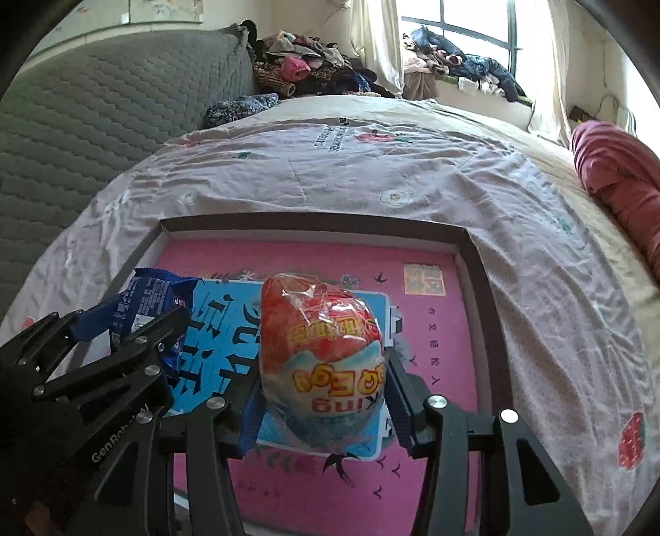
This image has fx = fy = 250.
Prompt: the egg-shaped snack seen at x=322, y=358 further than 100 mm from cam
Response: No

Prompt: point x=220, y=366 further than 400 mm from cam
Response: No

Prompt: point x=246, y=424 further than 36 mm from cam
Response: Yes

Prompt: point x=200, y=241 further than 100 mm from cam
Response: Yes

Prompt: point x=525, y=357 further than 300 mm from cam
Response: No

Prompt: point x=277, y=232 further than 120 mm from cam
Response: Yes

